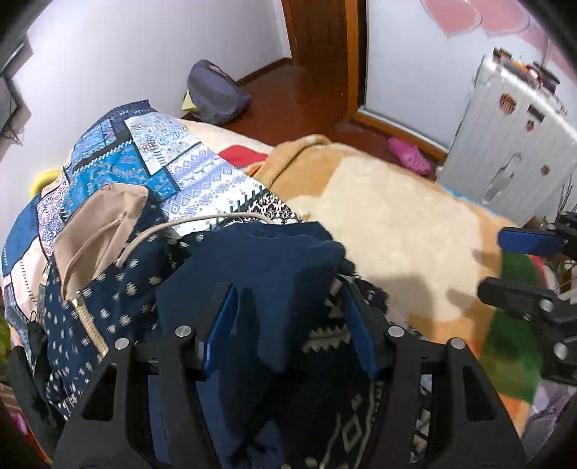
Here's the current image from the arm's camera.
please estimate depth for the point at column 222, row 225
In meters, please. No need to be exact. approx. 0.23 m
please estimate depth for the point at column 136, row 187
In meters, please. No need to be exact. approx. 0.28 m
please estimate depth for the point at column 393, row 195
In meters, please. No need to be exact. approx. 0.22 m
please estimate depth for the point at column 248, row 374
In meters, please. No need to be exact. approx. 0.10 m
